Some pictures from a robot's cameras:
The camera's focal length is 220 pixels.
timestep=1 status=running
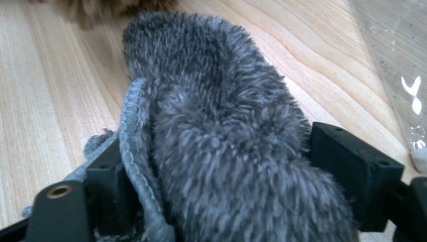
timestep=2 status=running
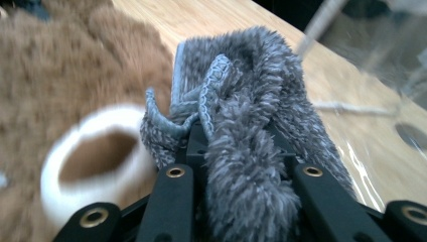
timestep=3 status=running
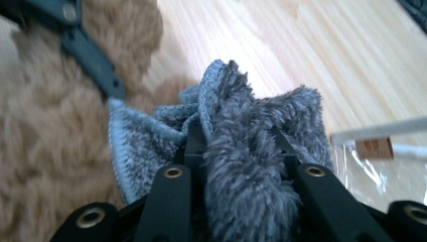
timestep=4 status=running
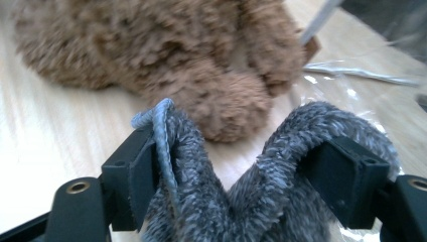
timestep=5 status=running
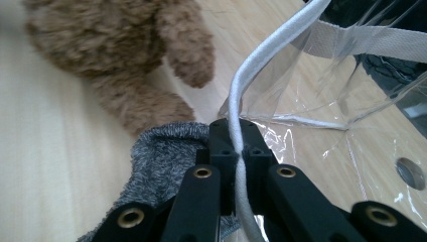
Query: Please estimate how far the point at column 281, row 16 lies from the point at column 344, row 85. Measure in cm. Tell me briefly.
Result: Roughly 19.5 centimetres.
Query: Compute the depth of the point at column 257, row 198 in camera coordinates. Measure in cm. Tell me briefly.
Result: Its depth is about 8.2 centimetres.
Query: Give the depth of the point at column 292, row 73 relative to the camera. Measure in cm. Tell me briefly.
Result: Roughly 37.1 centimetres.
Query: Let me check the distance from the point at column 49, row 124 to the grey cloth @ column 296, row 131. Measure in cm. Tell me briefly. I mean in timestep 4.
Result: I get 19.6 centimetres.
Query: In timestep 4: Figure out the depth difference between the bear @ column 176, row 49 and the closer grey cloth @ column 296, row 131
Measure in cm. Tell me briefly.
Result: Around 7.8 centimetres deeper.
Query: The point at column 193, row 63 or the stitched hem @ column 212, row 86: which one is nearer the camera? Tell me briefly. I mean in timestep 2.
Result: The stitched hem @ column 212, row 86.
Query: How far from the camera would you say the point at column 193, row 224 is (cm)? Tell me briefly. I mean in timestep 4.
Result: 8.1 centimetres or so.
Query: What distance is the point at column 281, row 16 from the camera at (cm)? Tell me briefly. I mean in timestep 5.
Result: 46.3 centimetres or so.
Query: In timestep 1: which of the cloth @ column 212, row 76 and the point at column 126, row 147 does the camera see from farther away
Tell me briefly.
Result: The cloth @ column 212, row 76 is further.
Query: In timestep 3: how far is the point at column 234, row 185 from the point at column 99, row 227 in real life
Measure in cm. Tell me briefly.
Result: They're about 3.7 centimetres apart.
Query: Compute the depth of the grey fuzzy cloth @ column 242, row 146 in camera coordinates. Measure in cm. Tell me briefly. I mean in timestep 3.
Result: Estimated at 7.8 centimetres.
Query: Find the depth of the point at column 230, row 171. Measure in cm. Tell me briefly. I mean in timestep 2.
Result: Roughly 6.9 centimetres from the viewpoint.
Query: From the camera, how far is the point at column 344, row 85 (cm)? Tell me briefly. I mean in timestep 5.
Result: Estimated at 39.3 centimetres.
